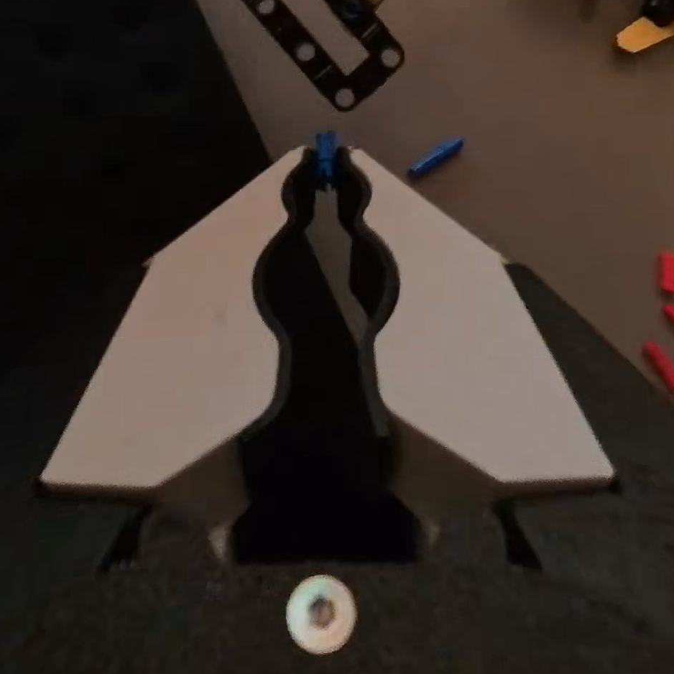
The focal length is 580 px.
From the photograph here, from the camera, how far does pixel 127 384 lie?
0.078 m

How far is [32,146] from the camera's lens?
0.160m

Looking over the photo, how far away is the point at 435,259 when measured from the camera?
0.096 meters

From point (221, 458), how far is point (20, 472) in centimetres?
2.2

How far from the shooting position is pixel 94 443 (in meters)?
0.072

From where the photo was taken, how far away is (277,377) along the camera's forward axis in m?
0.079

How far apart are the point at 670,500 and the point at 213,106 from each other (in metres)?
0.159

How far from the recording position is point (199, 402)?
2.99 inches

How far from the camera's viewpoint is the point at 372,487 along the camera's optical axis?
196 mm

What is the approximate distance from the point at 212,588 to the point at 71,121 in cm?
15.2

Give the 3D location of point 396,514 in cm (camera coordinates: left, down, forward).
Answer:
(-1.8, 5.3, 19.9)

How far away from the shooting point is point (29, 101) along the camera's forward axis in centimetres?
15.8

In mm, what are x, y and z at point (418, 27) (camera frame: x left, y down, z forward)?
(-31, -121, 207)

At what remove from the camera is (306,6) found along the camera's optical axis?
0.151 metres

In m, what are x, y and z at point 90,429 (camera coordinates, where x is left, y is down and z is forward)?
(0.030, 0.010, 0.073)
